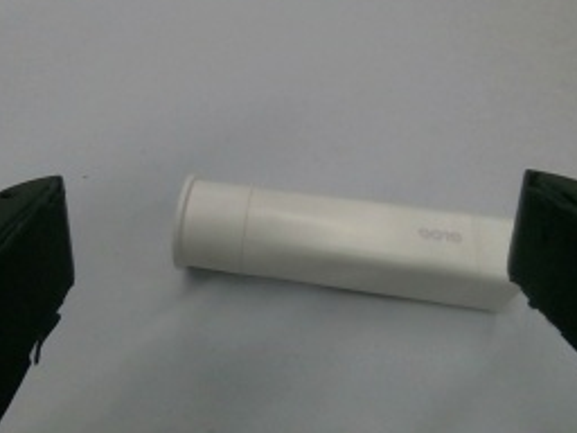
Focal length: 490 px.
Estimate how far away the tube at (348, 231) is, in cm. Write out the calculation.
Physical size ≈ 2.4 cm
Edges: (341, 287), (353, 200)
Size in pixels = √((353 - 341)² + (287 - 200)²) = 88 px
Distance = focal length × physical size / size in pixels = 490 × 2.4 / 88 = 13.4 cm
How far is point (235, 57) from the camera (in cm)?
20.4
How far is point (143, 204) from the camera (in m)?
0.16
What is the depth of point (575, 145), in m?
0.17
